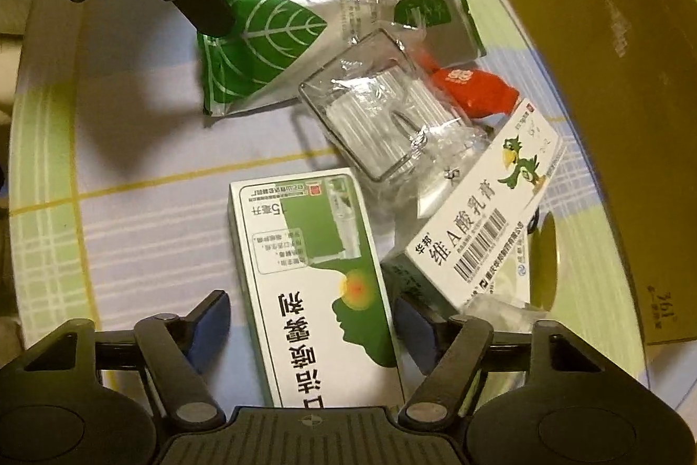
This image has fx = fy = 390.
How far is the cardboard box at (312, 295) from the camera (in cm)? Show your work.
Actual size ≈ 5.5 cm
Edge pixels: (250, 310), (381, 280)
Apparent size = √((381 − 250)² + (310 − 280)²) = 134 px
Depth = focal length × actual size / apparent size = 390 × 5.5 / 134 = 16.0 cm
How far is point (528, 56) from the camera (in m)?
0.267
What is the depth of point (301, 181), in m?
0.165
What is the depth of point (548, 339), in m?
0.074
